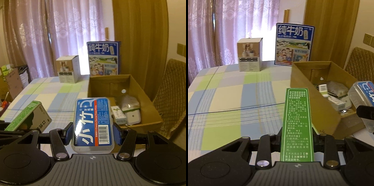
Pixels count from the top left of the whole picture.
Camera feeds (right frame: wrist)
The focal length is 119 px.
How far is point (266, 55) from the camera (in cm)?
147.8
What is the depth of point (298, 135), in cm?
10.9
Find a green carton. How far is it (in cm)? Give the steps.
Pixel: (297, 123)
Opposite edges: (282, 124), (311, 124)
Span in the image = 311 - 282 = 29 px
Physical span ≈ 2.9 cm
Depth = focal length × physical span / span in the image = 119 × 2.9 / 29 = 11.9 cm
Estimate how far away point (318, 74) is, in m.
0.586
